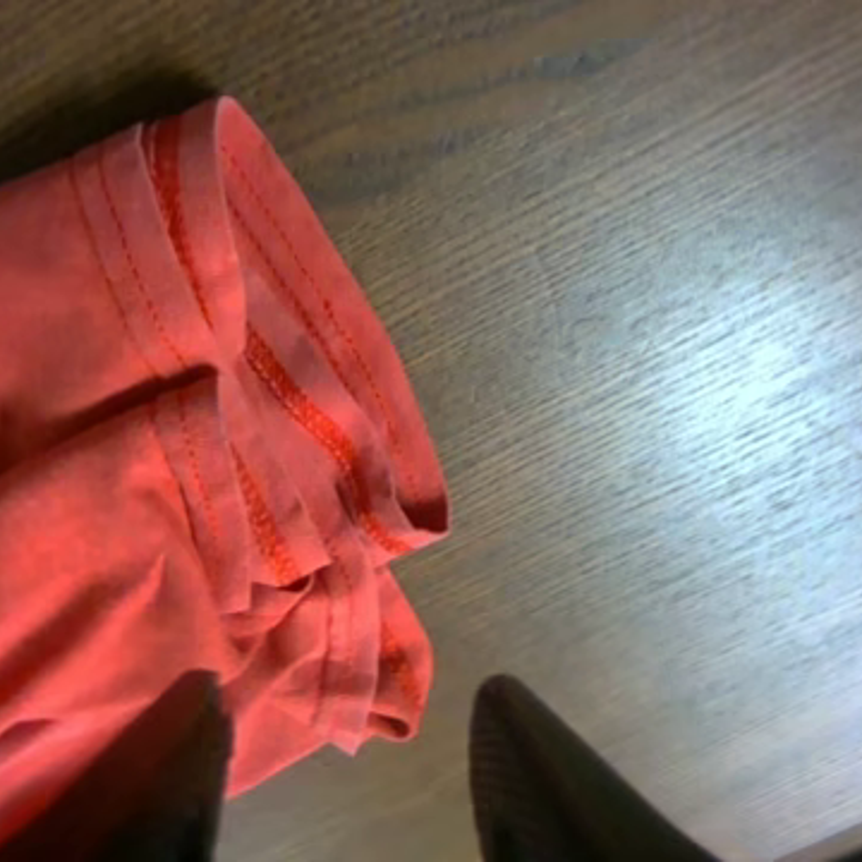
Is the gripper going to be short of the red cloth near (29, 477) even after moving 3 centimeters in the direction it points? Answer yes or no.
yes
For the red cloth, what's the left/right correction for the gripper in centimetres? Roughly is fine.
7 to the left
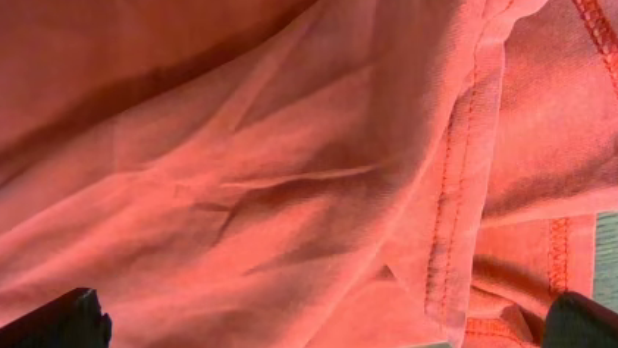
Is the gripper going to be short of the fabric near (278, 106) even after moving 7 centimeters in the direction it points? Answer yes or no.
yes
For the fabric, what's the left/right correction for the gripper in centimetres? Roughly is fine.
2 to the left
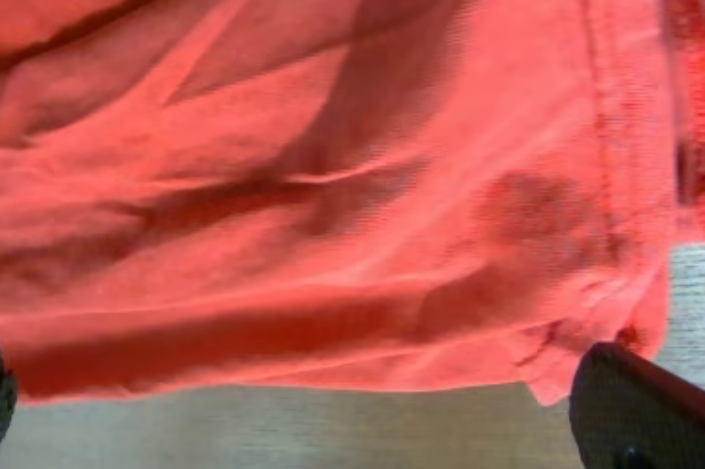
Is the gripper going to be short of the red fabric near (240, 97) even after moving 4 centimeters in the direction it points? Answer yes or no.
yes
